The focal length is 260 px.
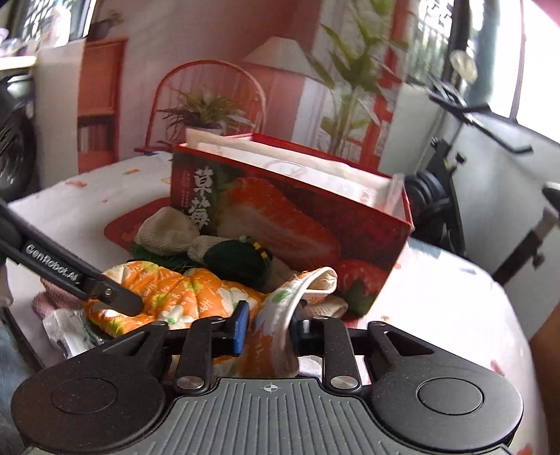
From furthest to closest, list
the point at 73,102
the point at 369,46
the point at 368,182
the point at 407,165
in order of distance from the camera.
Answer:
the point at 407,165 → the point at 73,102 → the point at 369,46 → the point at 368,182

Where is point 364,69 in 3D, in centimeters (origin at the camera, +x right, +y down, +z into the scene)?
(36.4, -65.5, 76.6)

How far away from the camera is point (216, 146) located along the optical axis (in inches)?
11.80

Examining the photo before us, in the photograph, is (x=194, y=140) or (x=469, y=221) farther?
(x=469, y=221)

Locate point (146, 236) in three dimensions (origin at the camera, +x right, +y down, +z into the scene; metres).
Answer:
(-0.155, -0.010, 0.310)

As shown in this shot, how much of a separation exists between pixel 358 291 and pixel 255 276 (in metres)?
0.121

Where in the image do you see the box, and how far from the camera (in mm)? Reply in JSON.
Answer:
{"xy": [298, 224], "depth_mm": 285}

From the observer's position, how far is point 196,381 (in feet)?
0.188

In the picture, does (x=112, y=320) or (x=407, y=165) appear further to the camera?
(x=407, y=165)

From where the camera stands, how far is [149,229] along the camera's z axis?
0.313 meters

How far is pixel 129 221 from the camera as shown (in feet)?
1.243

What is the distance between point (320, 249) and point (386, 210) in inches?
3.35

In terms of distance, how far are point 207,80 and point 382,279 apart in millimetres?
849

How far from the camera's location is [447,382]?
48mm

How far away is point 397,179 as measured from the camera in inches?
9.37

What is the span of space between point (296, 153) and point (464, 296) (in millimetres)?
399

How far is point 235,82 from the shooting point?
30.56 inches

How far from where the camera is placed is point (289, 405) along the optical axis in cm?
5.0
